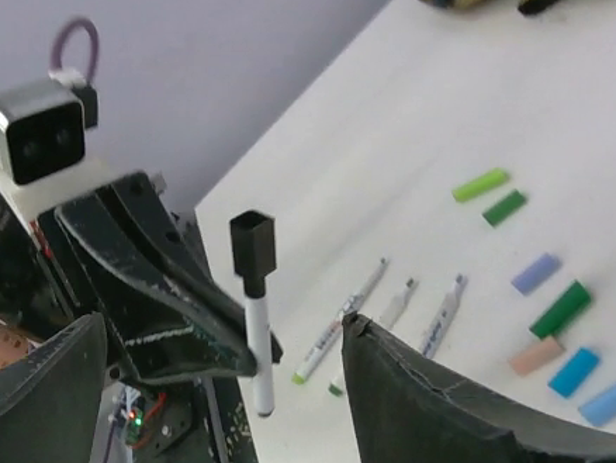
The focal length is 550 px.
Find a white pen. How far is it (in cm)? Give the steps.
Pixel: (317, 348)
Endpoints: (295, 383), (386, 259)
Apparent size = sqrt((386 - 295)^2 + (383 - 259)^2) = 154 px
Actual size ≈ 13.4 cm
Distance = focal length * actual size / apparent size = 550 * 13.4 / 154 = 47.9 cm
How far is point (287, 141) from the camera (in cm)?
71.4
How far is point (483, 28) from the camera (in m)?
0.537
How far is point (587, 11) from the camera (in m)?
0.448
